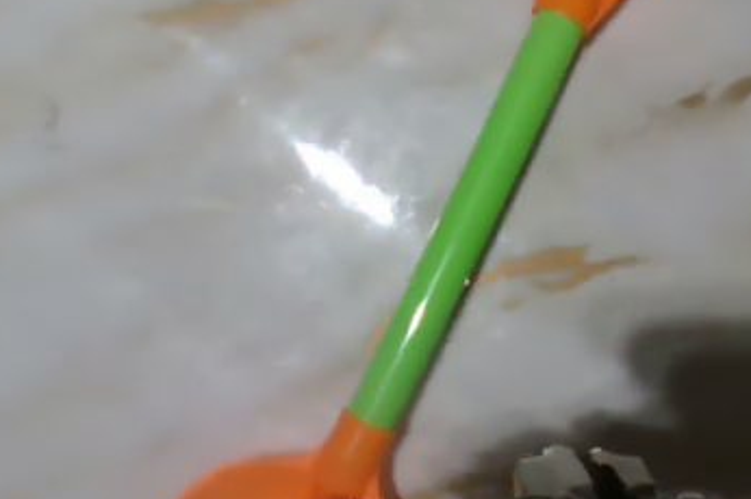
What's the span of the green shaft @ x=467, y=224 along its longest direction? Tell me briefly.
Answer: Around 16.5 centimetres long.
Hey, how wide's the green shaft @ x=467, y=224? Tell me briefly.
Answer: Approximately 2.0 centimetres.
